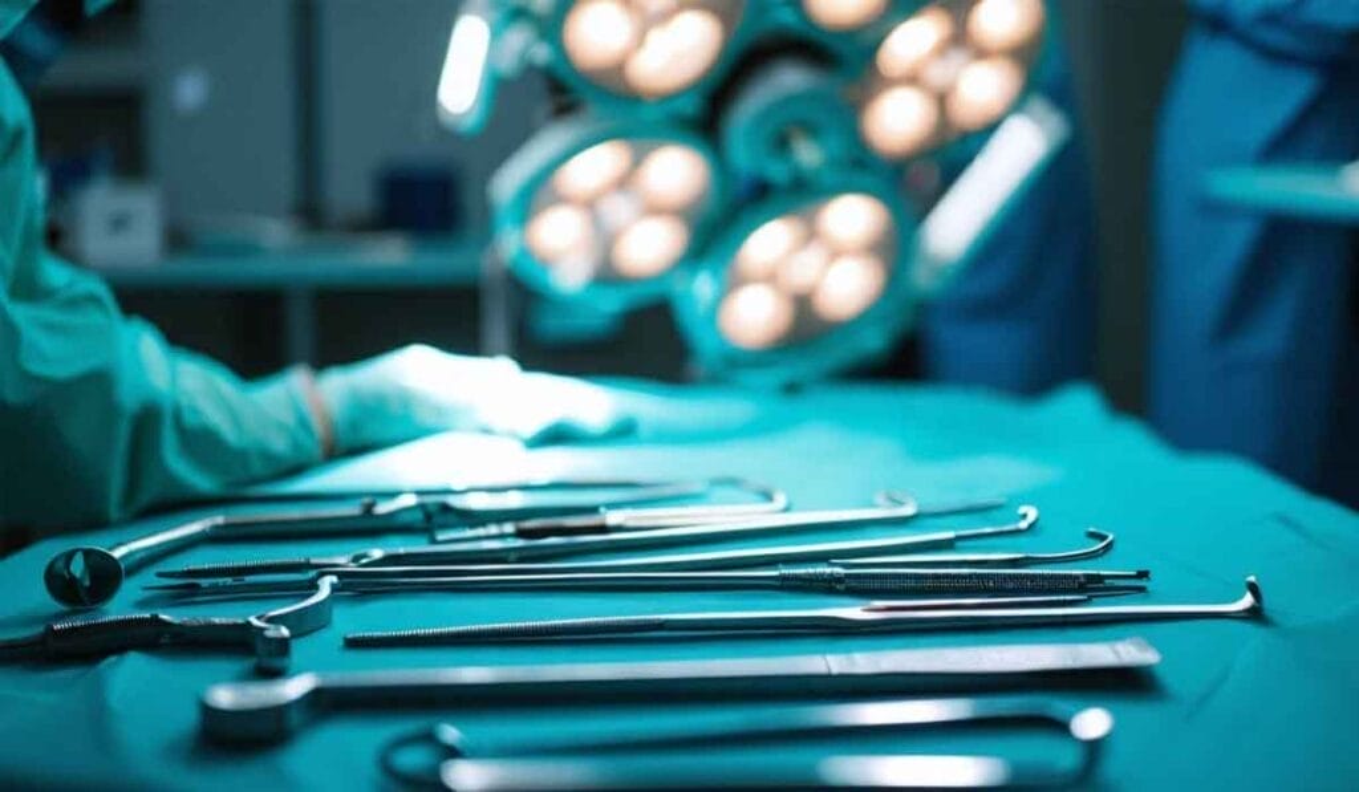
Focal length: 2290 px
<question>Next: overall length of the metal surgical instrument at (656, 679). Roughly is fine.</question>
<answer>18 cm</answer>
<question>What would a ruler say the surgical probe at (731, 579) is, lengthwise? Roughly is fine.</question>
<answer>21 cm</answer>
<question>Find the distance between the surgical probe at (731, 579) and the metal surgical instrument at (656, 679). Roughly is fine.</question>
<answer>7 cm</answer>
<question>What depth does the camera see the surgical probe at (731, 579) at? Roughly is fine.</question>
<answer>50 cm</answer>
